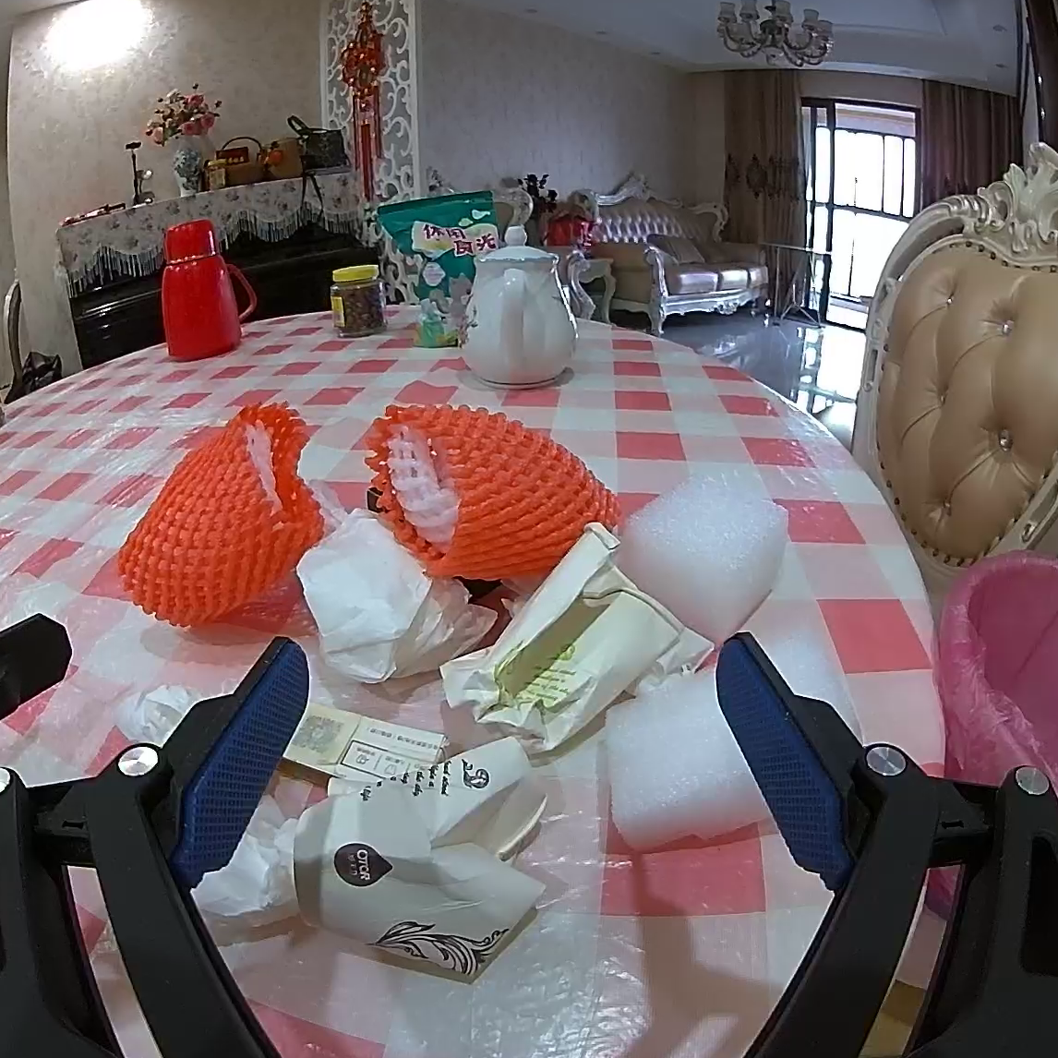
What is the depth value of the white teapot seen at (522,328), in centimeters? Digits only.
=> 54.7
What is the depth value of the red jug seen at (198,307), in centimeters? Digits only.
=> 79.9
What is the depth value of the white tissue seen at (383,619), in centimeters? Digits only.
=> 20.9
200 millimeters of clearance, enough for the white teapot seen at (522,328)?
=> Yes
